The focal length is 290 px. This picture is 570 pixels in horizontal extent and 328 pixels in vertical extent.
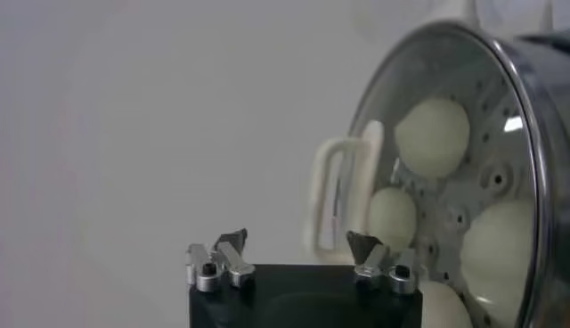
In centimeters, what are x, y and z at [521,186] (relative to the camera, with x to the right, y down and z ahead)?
(16.5, 1.5, 20.4)

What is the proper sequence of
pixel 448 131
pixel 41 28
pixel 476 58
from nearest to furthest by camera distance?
pixel 476 58 → pixel 448 131 → pixel 41 28

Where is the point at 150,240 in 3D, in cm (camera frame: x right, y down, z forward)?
(-27.3, 14.9, 58.3)

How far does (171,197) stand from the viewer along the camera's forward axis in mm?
583

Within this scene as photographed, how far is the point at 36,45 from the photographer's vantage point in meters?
0.550

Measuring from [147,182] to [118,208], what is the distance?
0.077 meters

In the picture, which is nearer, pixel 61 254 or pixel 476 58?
pixel 476 58

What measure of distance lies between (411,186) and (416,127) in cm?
7.8

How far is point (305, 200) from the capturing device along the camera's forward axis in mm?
601

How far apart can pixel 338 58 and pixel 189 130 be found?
32.6cm

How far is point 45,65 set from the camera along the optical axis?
55.3cm

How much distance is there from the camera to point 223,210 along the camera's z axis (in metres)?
0.589

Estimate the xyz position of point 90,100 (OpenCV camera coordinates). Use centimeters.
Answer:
(-38.0, -12.6, 56.3)

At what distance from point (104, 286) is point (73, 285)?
0.059 m

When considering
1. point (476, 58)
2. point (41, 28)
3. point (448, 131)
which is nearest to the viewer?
point (476, 58)

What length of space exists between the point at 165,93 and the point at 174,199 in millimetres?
208

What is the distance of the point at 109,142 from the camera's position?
1.871ft

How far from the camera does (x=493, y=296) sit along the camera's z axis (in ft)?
0.672

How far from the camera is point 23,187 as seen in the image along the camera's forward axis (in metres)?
0.558

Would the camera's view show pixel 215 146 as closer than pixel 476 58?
No

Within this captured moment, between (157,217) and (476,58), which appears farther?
(157,217)

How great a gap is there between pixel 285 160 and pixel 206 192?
6.70 inches

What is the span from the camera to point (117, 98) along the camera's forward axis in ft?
1.857
